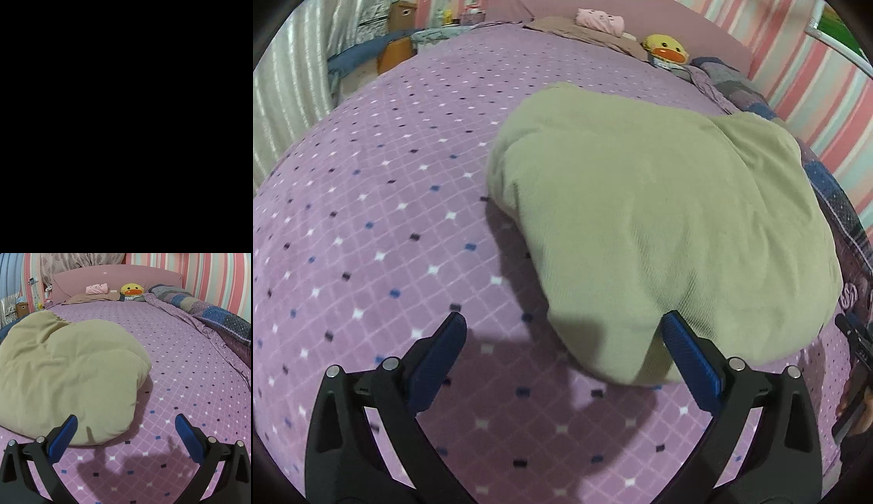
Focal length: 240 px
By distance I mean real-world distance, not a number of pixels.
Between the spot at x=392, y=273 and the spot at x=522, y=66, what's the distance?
45.7 cm
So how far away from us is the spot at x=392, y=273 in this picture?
13.0 cm
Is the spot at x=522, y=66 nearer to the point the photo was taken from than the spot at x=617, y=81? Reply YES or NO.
YES
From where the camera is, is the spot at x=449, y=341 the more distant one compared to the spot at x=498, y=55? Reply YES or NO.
NO
